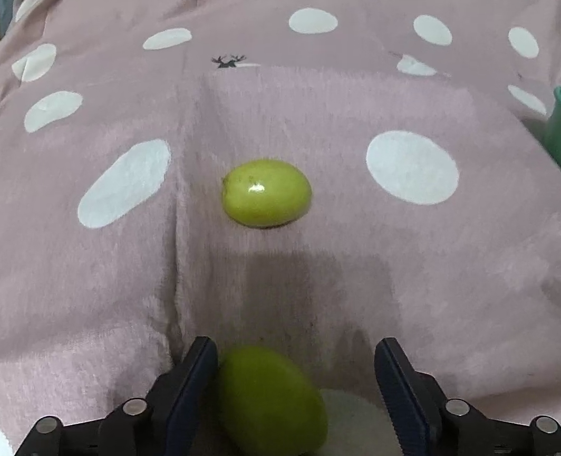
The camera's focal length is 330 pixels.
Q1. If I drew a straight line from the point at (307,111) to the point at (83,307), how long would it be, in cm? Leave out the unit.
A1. 19.6

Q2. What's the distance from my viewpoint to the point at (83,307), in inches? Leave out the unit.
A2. 4.8

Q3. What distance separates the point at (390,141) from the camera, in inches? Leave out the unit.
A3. 8.9

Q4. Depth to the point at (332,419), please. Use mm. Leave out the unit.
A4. 113

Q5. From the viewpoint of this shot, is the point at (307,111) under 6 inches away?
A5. no

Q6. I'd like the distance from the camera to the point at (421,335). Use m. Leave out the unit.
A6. 0.139

